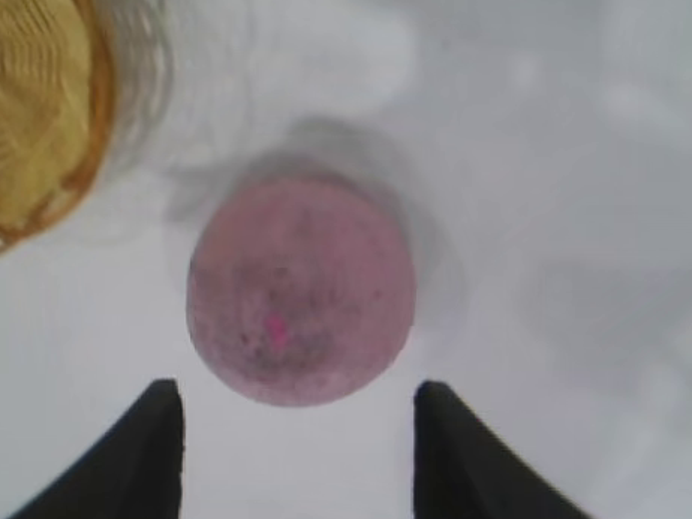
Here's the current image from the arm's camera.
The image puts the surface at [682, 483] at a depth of 247mm.
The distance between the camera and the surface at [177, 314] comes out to 254mm.
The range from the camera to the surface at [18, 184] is 224mm.
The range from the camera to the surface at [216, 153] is 236mm.
